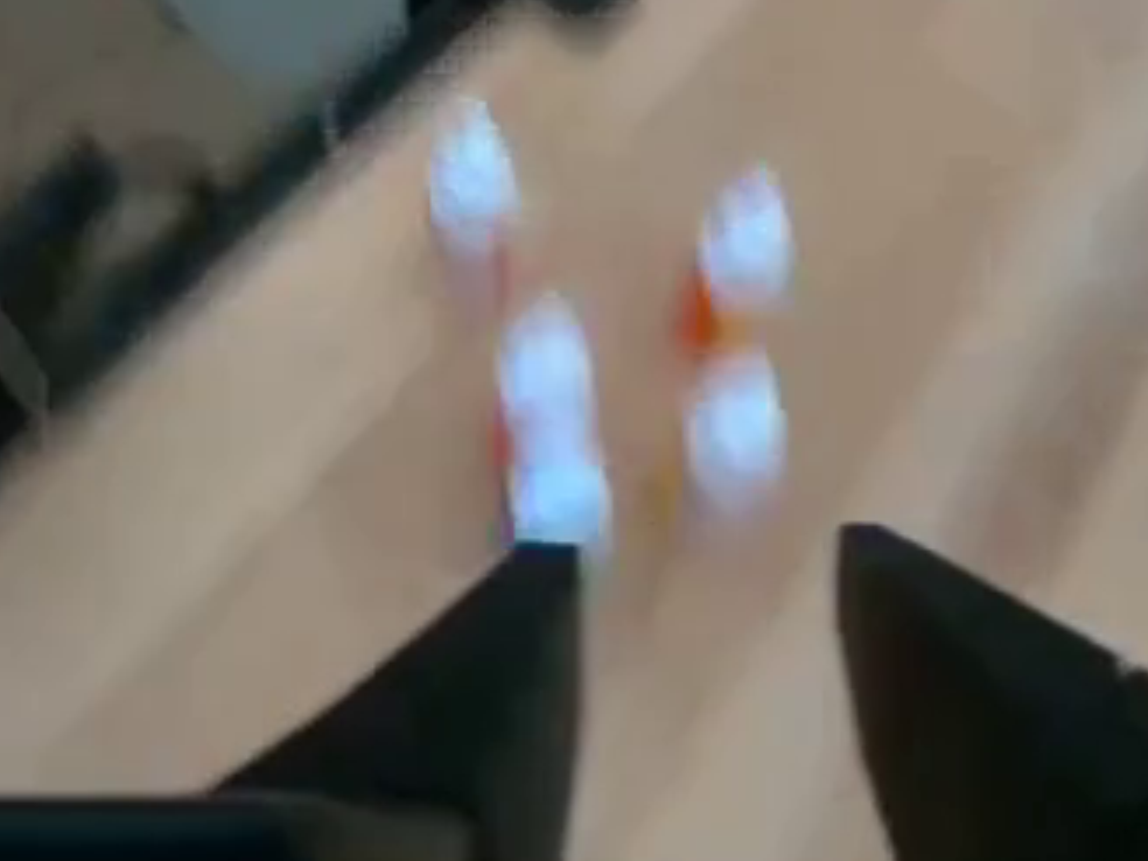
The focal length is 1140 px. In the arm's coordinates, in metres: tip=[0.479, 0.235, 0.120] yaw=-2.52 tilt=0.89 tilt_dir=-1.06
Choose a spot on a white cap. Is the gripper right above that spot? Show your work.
White cap: pixel (750, 229)
Where the gripper would land: (580, 790)
Offset right in the image: about 0.026 m
Offset up in the image: about 0.097 m
Image right, in the arm's axes = (cos(yaw), sin(yaw)) = (cos(-2.52), sin(-2.52)) = (-0.813, -0.582)
Image up, in the arm's axes = (-sin(yaw), cos(yaw)) = (0.582, -0.813)
Move = offset right * image right + offset up * image up = 0.026 * (-0.813, -0.582) + 0.097 * (0.582, -0.813) = (0.035, -0.094) m
Target = tip + move = (0.479, 0.235) + (0.035, -0.094) = (0.514, 0.141) m
Distance to move = sqrt(0.035^2 + (-0.094)^2) = 0.100 m
Lined up (within 0.02 m)? 0.100 >= 0.02, so no
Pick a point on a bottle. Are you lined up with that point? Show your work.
Bottle: pixel (470, 173)
Where the gripper would land: (580, 790)
Offset right in the image: about -0.028 m
Offset up in the image: about 0.105 m
Image right, in the arm's axes = (cos(yaw), sin(yaw)) = (cos(-2.52), sin(-2.52)) = (-0.813, -0.582)
Image up, in the arm's axes = (-sin(yaw), cos(yaw)) = (0.582, -0.813)
Move = offset right * image right + offset up * image up = -0.028 * (-0.813, -0.582) + 0.105 * (0.582, -0.813) = (0.084, -0.069) m
Target = tip + move = (0.479, 0.235) + (0.084, -0.069) = (0.563, 0.166) m
Distance to move = sqrt(0.084^2 + (-0.069)^2) = 0.109 m
Lined up (within 0.02 m)? 0.109 >= 0.02, so no
